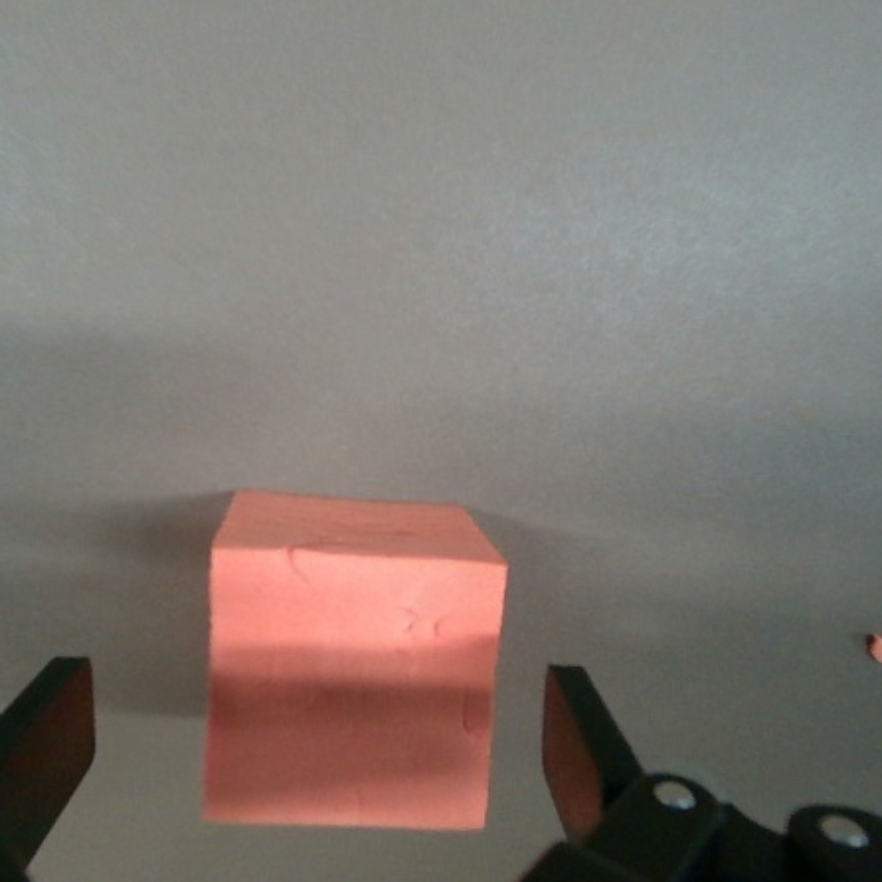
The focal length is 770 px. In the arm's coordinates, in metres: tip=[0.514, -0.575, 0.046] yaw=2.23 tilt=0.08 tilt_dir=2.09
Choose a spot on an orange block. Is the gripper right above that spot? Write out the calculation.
Orange block: at (352, 669)
Spot straight below the gripper: (320, 707)
Gap right in the image: about 0.007 m
Gap up in the image: about 0.015 m
Image right, in the arm's axes = (cos(yaw), sin(yaw)) = (cos(2.23), sin(2.23)) = (-0.612, 0.790)
Image up, in the arm's axes = (-sin(yaw), cos(yaw)) = (-0.790, -0.612)
Move = gap right * image right + gap up * image up = 0.007 * (-0.612, 0.790) + 0.015 * (-0.790, -0.612) = (-0.016, -0.004) m
New position = tip + move = (0.514, -0.575) + (-0.016, -0.004) = (0.498, -0.579) m
Length of the move = sqrt((-0.016)^2 + (-0.004)^2) = 0.016 m
Lined up (within 0.02 m)? 0.016 < 0.02, so yes
